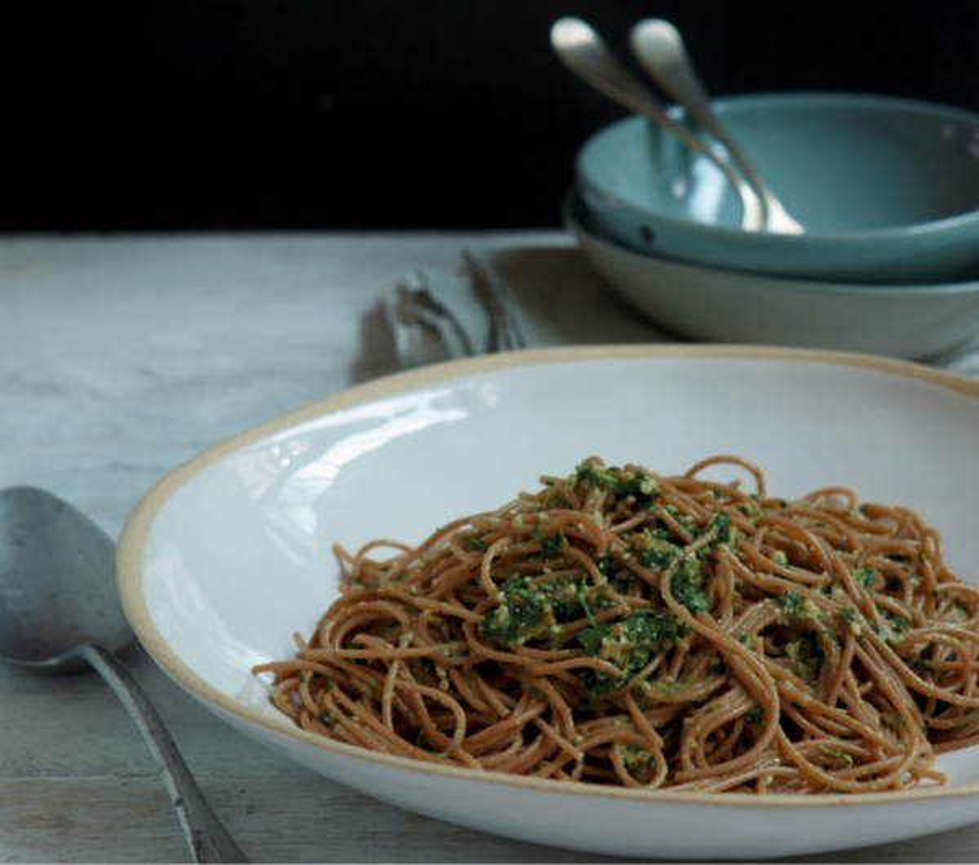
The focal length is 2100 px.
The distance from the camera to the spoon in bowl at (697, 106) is 1.026 meters.
